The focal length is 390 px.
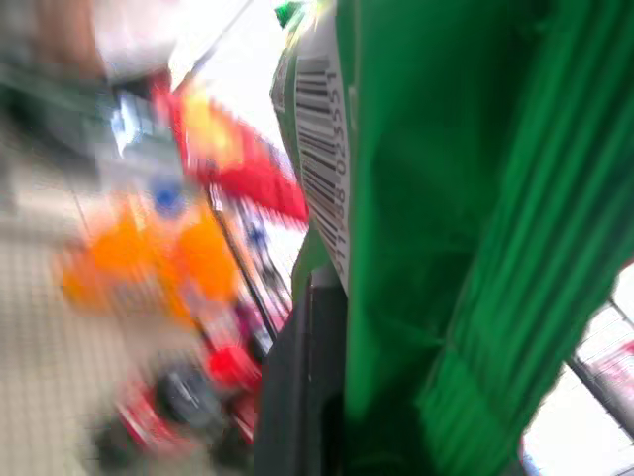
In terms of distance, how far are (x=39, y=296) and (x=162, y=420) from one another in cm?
19.6

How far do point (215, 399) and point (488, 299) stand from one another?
0.910ft

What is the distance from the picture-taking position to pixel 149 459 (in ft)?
0.99

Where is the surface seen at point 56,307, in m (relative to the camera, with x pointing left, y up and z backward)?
(0.252, -0.069, -0.379)

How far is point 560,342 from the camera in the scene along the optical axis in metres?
0.05

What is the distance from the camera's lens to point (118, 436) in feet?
1.00

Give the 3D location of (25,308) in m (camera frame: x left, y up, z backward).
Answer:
(0.266, -0.066, -0.355)

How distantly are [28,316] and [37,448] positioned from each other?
120 mm

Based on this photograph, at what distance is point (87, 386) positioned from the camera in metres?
0.35

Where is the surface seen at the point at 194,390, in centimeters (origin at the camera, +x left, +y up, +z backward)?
(8.7, -11.2, -28.4)

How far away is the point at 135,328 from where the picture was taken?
0.43 meters

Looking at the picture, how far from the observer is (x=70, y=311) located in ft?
1.27

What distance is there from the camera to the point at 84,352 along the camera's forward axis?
0.37 meters

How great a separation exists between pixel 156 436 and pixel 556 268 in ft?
1.05

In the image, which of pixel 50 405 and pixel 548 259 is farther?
pixel 50 405

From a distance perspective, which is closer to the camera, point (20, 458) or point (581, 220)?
point (581, 220)

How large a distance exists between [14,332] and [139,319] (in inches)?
4.82

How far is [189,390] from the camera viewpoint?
11.17 inches

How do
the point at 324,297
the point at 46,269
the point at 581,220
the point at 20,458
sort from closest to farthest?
the point at 581,220 → the point at 324,297 → the point at 20,458 → the point at 46,269

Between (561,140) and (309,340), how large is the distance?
0.05m

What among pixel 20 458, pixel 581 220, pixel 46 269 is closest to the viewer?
pixel 581 220

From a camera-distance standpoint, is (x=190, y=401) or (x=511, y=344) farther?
(x=190, y=401)

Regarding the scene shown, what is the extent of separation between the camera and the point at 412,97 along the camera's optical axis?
5.2 centimetres
